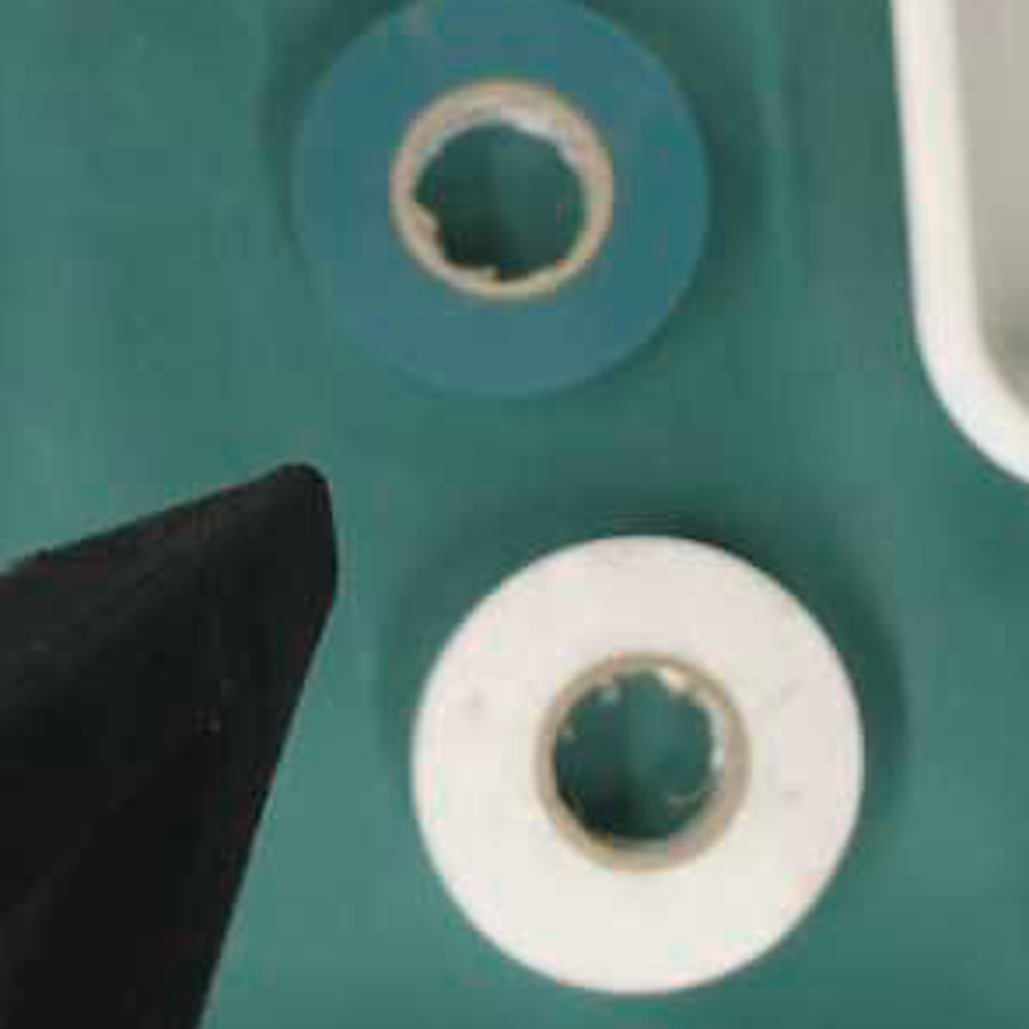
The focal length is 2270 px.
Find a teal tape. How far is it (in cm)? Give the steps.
Position in the image: (537, 337)
Endpoints: (409, 10), (592, 376)
Size in pixels = √((592 − 409)² + (376 − 10)²) = 409 px
Real size ≈ 6.9 cm
Depth = focal length × real size ÷ size in pixels = 2270 × 6.9 ÷ 409 = 38.3 cm
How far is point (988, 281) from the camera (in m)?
0.391
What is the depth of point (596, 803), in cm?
38.9
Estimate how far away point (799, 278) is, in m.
0.403
